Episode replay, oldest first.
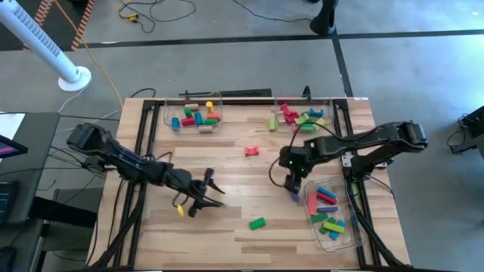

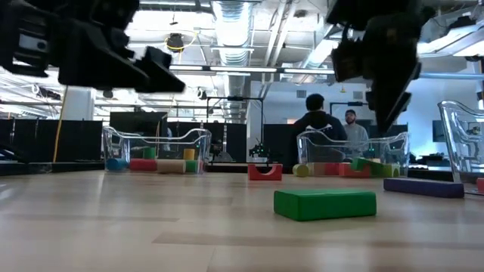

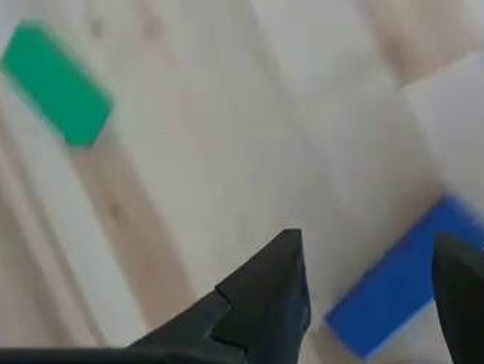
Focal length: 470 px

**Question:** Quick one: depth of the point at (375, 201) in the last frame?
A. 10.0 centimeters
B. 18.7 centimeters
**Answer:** B. 18.7 centimeters

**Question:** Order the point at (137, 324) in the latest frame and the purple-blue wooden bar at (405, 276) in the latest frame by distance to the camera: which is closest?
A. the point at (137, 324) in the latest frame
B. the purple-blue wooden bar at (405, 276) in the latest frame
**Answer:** B. the purple-blue wooden bar at (405, 276) in the latest frame

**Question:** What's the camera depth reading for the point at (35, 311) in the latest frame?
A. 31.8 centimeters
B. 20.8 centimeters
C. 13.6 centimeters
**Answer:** A. 31.8 centimeters

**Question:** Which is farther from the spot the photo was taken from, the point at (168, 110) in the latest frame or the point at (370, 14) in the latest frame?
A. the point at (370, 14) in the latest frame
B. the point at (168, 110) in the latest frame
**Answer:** B. the point at (168, 110) in the latest frame

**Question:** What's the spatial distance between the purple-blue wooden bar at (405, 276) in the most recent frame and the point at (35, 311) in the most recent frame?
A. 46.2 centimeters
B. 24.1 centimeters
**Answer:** B. 24.1 centimeters

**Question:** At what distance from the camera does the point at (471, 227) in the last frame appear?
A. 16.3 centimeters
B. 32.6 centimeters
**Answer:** A. 16.3 centimeters

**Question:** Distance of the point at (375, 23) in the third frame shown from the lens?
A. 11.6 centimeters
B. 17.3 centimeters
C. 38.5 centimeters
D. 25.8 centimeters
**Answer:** B. 17.3 centimeters

